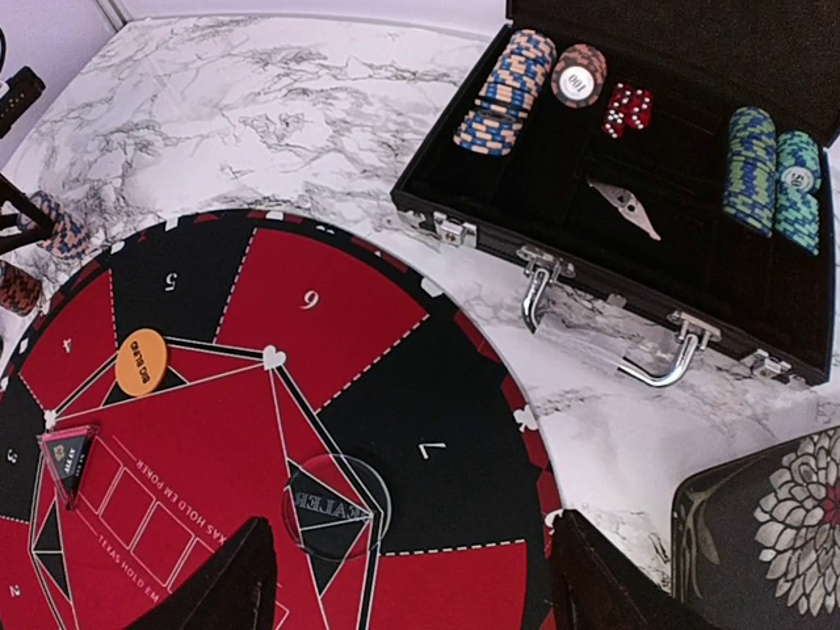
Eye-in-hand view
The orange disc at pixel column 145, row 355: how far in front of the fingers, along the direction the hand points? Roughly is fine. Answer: around 18 centimetres
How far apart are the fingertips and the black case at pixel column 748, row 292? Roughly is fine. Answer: around 25 centimetres
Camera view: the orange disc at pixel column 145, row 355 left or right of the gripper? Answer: left
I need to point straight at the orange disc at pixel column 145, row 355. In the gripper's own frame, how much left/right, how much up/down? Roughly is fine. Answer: 18 centimetres to the left, 6 centimetres down
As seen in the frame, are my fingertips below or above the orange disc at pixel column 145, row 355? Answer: below
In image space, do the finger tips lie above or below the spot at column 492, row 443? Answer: below
